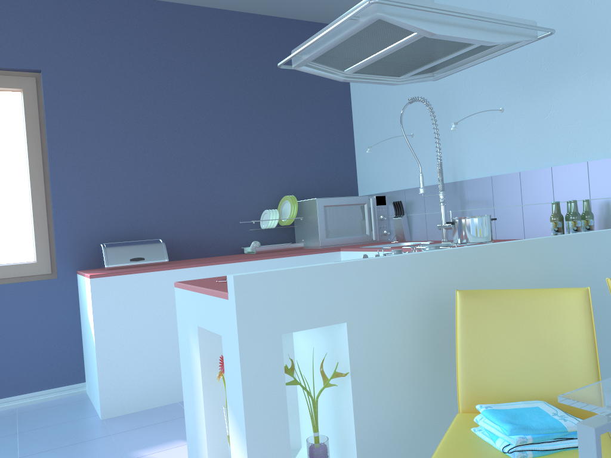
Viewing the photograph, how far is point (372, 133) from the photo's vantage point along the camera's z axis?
407cm

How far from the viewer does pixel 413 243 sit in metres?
3.56

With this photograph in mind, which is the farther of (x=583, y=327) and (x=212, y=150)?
(x=212, y=150)

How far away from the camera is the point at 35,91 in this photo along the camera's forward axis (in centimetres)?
321

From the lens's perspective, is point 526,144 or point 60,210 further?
point 60,210

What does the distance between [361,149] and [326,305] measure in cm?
282

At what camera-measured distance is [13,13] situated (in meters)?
3.12

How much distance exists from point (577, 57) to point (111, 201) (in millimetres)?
2756

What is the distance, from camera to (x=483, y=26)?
193 centimetres

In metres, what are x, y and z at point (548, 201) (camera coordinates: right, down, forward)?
(1.27, -0.15, 2.77)

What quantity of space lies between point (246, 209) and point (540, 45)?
2120mm

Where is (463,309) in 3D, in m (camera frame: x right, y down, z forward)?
(0.45, 0.23, 1.49)

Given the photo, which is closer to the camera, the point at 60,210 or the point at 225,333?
the point at 225,333

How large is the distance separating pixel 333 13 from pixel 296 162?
1.16 m

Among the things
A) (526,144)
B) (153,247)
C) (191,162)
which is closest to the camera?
(526,144)

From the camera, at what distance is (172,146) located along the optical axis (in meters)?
3.56

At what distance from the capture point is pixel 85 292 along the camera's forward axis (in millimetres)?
2948

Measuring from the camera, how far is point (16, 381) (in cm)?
307

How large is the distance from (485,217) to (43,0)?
114 inches

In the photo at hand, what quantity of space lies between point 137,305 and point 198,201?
3.32ft

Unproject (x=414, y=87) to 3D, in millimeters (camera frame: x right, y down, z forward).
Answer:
(745, -969, 3619)

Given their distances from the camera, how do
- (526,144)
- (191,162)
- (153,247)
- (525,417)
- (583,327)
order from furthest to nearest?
(191,162) > (153,247) > (526,144) > (583,327) > (525,417)

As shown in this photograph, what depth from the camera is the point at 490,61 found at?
305cm
